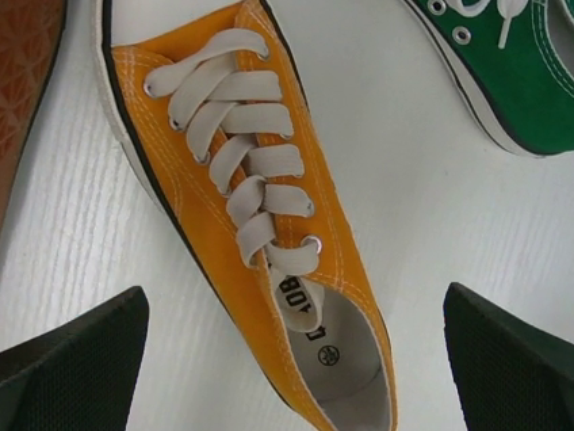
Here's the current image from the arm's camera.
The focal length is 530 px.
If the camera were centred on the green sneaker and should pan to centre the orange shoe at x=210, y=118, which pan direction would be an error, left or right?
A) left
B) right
B) right
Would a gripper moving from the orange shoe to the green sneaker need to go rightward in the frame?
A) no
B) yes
B) yes
